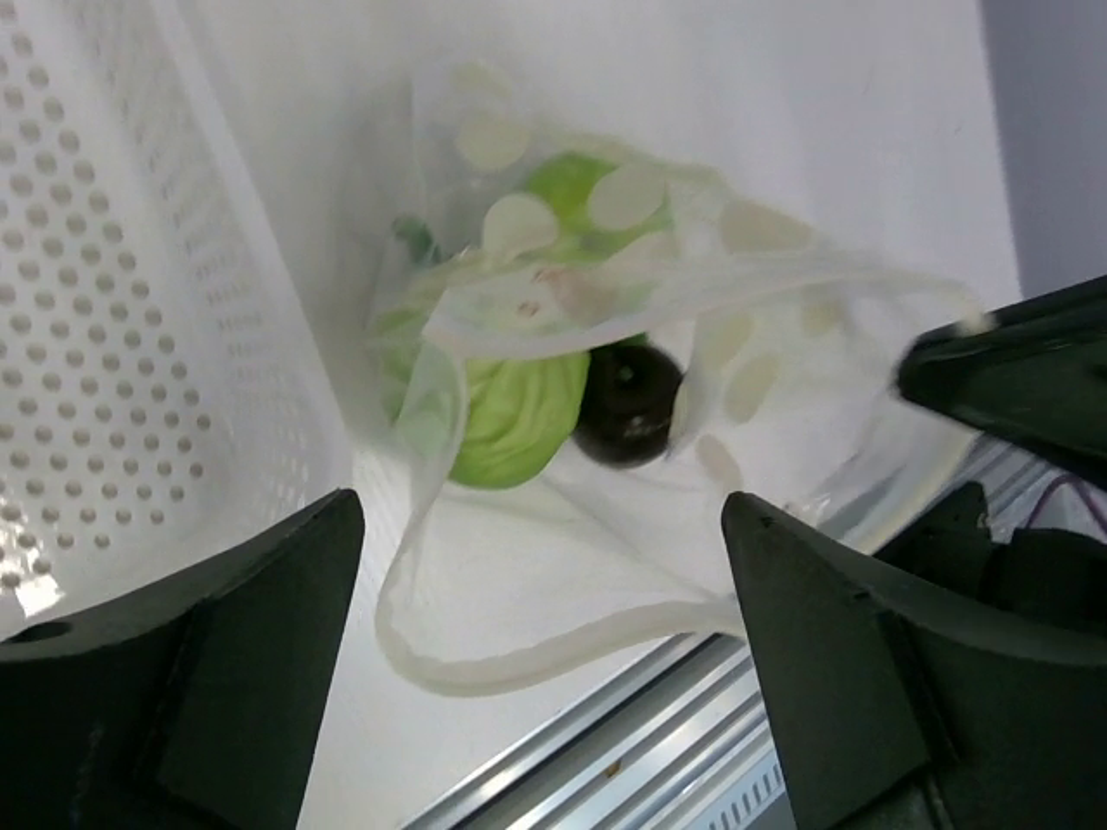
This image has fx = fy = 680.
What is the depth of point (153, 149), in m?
0.273
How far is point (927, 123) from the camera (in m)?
0.544
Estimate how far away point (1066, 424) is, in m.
0.145
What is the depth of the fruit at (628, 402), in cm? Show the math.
Physical size ≈ 5.6 cm
Edge pixels: (615, 465), (641, 347)
Size in pixels = √((641 − 615)² + (465 − 347)²) = 121 px
Depth = focal length × physical size ÷ size in pixels = 680 × 5.6 ÷ 121 = 31.5 cm
